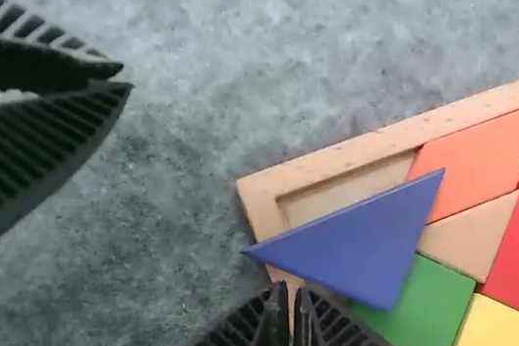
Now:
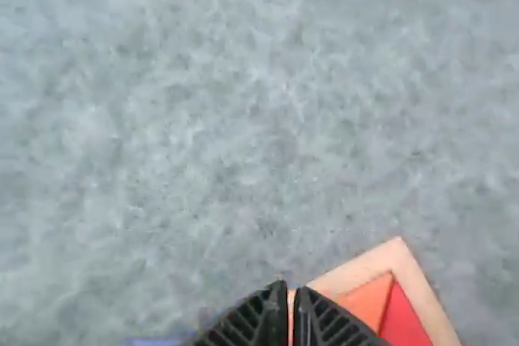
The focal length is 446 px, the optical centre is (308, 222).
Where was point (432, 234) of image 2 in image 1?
out of view
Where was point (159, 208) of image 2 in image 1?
[314, 12]
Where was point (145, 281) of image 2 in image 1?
[297, 80]
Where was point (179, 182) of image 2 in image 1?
out of view
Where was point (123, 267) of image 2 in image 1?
[276, 64]
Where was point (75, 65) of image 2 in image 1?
out of view
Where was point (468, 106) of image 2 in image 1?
out of view
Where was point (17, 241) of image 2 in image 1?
[175, 23]
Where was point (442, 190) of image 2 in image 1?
out of view
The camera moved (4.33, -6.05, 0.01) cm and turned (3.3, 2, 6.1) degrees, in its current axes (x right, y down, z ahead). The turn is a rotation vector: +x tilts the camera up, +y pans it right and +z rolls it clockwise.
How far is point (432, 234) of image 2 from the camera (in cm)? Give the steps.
In image 1: out of view, so can't triangulate
Estimated depth ≈ 17.8 cm
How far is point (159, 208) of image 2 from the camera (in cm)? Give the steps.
In image 1: (314, 12)
Lens distortion: small
Corrected for the turn = (314, 12) rotated by (-3.3, -2, -6.1) degrees = (278, 44)
Disparity in y = 44 - 208 = -164 px
Pixels from centre = 44 - 222 = -178 px
Depth = (focal length · move down - pixels from centre · move ahead) / disparity = (446 · (-6.05) - (-178) · 0.01) / (-164) = (-2698.3 - (-1.78)) / (-164) = -2696.52 / (-164) = 16.4 cm
